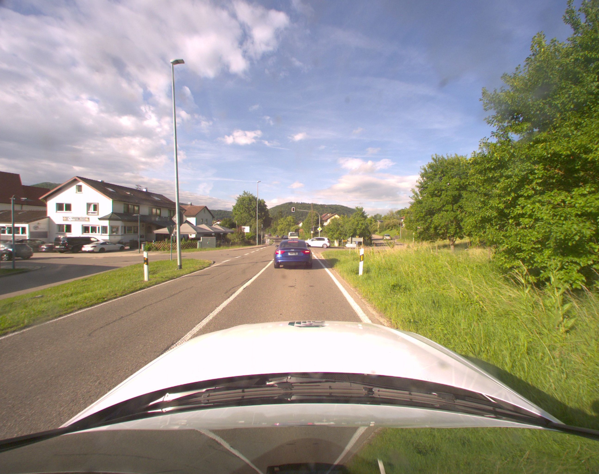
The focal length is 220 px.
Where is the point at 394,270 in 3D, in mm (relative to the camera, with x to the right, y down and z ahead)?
(3596, 1369, 8897)

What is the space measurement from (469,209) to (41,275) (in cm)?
2229

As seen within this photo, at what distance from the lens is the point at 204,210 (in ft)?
197

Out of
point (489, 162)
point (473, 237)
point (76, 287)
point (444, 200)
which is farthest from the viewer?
point (444, 200)

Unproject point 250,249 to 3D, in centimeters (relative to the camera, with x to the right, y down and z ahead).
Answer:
(-702, 178, 2935)

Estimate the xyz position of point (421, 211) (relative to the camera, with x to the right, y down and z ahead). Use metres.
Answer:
(8.86, -1.79, 16.85)

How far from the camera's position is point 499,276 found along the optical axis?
7264 millimetres

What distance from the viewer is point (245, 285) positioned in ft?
22.5

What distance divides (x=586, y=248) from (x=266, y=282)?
307 inches

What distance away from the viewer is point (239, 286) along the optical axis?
22.6 feet

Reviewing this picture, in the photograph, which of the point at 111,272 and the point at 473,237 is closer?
the point at 473,237

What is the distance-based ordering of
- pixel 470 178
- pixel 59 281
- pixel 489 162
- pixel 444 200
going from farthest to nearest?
pixel 444 200 > pixel 59 281 > pixel 470 178 > pixel 489 162

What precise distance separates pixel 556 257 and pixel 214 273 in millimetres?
10389

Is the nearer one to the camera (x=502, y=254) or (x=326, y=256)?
(x=502, y=254)

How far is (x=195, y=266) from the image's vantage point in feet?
39.1

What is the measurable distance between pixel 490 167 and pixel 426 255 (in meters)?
8.04

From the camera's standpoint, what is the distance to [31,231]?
3067 cm

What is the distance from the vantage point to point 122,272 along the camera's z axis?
12957 millimetres

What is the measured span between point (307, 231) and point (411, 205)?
45914mm

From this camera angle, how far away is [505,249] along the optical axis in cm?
538

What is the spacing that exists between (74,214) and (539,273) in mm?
46823

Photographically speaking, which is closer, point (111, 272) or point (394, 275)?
point (394, 275)

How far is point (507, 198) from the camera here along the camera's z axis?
17.6 ft
